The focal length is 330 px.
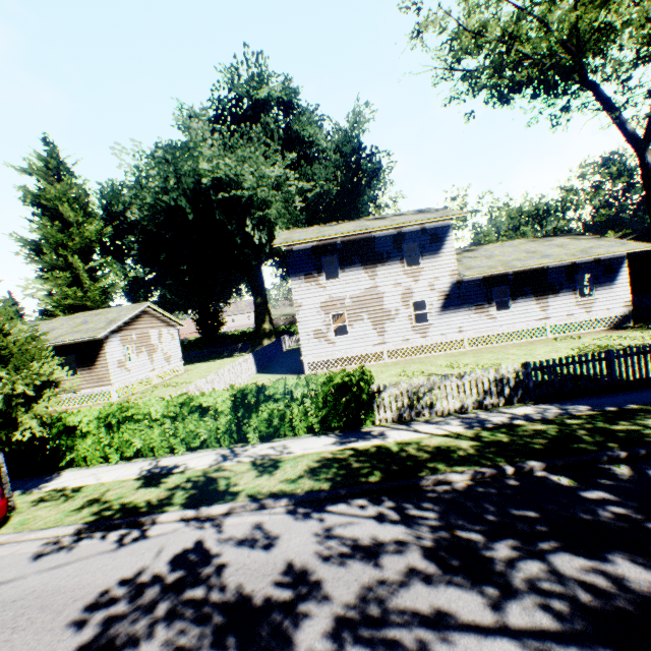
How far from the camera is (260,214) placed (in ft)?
96.1

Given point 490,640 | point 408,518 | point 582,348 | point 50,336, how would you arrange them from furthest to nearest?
point 50,336, point 582,348, point 408,518, point 490,640

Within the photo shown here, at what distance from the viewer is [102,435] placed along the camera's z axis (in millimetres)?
10156

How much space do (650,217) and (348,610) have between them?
2932cm

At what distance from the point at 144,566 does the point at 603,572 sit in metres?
6.82

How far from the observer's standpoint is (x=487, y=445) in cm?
765

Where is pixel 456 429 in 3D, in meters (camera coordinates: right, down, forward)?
(3.52, 2.81, 8.77)

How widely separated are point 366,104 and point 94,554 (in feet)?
149

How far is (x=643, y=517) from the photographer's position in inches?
193

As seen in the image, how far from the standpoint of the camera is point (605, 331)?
768 inches

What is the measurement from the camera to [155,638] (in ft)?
13.7

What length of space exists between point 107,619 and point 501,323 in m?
21.2

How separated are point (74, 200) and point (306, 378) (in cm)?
2929

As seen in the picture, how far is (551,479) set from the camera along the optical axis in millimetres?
6172

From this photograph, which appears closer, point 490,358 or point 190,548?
point 190,548

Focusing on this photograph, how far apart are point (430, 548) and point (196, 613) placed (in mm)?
3435

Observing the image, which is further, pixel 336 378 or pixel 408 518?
pixel 336 378

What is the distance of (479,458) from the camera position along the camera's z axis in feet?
23.4

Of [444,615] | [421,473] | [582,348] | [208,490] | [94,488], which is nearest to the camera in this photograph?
[444,615]

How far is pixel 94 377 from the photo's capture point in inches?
861

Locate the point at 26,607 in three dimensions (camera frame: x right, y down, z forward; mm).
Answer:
(-4615, 4363, 5031)

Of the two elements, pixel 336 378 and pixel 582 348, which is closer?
pixel 336 378

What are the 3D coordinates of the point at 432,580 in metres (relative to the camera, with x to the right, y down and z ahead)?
(1.45, 3.43, 4.39)
